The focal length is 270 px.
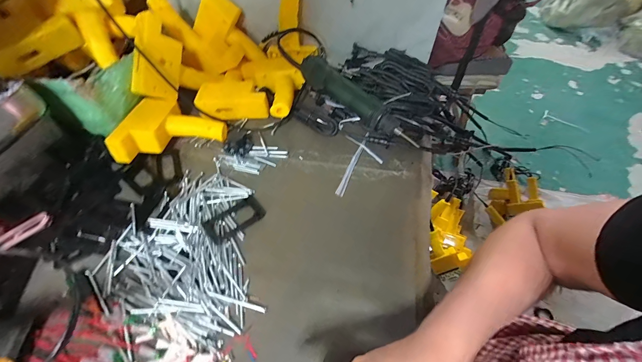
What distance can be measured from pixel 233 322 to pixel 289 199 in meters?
0.170

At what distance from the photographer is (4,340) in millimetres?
298

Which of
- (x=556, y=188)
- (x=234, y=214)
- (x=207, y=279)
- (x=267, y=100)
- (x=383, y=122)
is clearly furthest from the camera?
(x=556, y=188)

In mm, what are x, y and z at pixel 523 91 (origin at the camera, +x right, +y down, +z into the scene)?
(1172, -515, 1573)

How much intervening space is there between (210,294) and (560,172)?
1.558 m

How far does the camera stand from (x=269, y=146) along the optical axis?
1.521 ft

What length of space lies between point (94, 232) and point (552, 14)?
273.1 centimetres

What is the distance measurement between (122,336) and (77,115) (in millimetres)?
367

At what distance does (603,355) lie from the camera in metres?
0.180

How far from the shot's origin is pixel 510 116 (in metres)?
1.486

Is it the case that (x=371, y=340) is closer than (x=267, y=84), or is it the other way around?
(x=371, y=340)

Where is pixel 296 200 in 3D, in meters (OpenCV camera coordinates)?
(-0.035, 0.029, 0.397)

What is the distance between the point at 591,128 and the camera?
1415 mm

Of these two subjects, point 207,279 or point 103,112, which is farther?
point 103,112

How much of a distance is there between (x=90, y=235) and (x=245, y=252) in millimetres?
217

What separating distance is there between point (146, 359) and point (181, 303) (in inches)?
2.37

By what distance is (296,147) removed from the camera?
0.468m

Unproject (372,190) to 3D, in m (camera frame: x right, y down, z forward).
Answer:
(0.076, 0.014, 0.402)

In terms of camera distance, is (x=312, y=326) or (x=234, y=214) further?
(x=234, y=214)

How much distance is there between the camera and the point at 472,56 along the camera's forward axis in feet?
3.083

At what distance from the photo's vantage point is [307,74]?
1.610 feet

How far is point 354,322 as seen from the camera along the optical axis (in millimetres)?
304

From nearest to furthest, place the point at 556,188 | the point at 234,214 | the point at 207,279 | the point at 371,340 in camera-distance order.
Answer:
1. the point at 371,340
2. the point at 207,279
3. the point at 234,214
4. the point at 556,188
